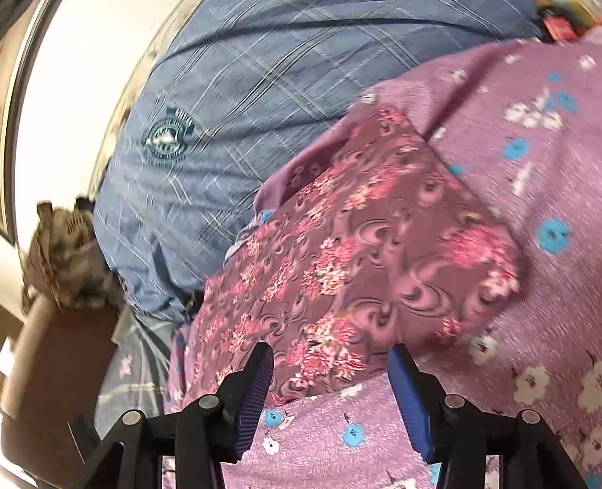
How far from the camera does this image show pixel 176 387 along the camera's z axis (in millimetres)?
457

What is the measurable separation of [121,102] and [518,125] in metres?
0.964

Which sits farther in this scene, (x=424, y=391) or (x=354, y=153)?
(x=354, y=153)

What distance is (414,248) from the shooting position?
0.163 metres

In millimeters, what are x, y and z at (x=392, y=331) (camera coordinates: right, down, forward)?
(52, 49, 145)

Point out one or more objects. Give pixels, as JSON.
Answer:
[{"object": "lilac cloth", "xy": [567, 284]}]

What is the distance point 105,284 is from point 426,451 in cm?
101.2

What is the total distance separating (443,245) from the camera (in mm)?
148

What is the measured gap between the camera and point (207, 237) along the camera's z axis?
55.2cm

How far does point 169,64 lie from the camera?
410 millimetres

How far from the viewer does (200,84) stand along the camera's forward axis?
16.09 inches

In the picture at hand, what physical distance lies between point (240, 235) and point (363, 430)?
430 millimetres

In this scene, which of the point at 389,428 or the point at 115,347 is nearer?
the point at 389,428

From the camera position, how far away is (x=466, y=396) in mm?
111

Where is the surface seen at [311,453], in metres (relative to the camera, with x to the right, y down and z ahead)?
(0.004, 0.156, 0.163)

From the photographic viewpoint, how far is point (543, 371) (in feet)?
0.270

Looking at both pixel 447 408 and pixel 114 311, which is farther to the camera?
pixel 114 311

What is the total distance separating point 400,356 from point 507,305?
0.072 m
